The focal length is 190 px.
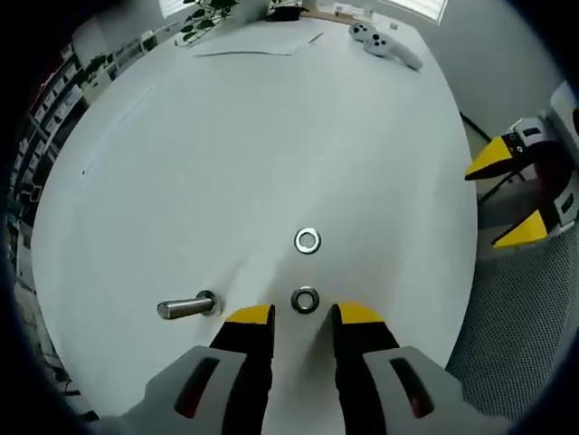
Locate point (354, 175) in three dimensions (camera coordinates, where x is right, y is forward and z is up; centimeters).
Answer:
(4.8, 16.0, 3.9)

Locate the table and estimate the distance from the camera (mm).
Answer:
(227, 154), 165 mm

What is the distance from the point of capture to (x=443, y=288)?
12.8 cm

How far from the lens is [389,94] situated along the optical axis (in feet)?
0.681

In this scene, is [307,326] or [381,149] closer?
[307,326]

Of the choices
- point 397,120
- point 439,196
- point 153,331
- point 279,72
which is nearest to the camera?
point 153,331

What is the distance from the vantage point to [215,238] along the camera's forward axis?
139 millimetres

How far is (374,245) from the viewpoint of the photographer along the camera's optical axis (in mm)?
140

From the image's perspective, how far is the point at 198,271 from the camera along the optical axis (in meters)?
0.130

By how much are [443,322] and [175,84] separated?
498 millimetres

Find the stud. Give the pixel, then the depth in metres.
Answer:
(185,307), 0.087 metres

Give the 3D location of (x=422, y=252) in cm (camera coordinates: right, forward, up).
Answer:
(10.6, 13.9, -2.7)

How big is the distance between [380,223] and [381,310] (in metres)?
0.070

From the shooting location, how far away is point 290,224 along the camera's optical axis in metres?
0.144

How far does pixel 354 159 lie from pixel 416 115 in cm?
14.4

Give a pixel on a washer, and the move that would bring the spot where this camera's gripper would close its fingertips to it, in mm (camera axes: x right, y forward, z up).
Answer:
(305, 300), offset (7, 3, -6)

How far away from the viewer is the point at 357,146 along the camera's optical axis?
170 millimetres

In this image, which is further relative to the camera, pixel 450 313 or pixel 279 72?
pixel 279 72

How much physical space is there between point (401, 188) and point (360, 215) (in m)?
0.052

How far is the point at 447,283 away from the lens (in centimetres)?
13.0
